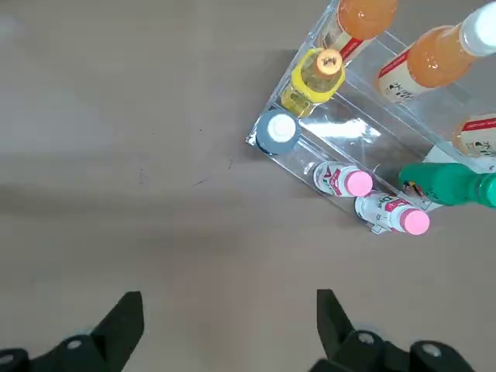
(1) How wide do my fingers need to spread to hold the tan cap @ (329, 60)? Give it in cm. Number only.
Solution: 2.8
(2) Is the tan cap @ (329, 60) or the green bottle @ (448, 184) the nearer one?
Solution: tan cap
